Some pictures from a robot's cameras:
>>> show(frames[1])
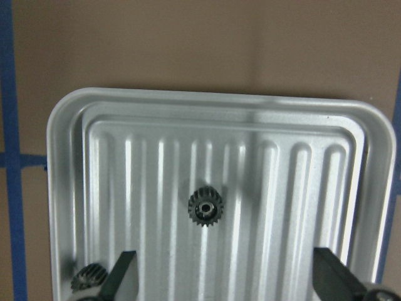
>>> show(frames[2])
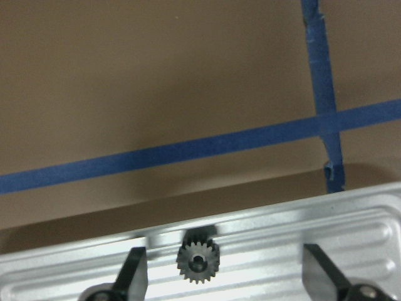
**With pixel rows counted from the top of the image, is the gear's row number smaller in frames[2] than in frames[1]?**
no

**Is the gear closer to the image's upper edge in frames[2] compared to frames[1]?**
no

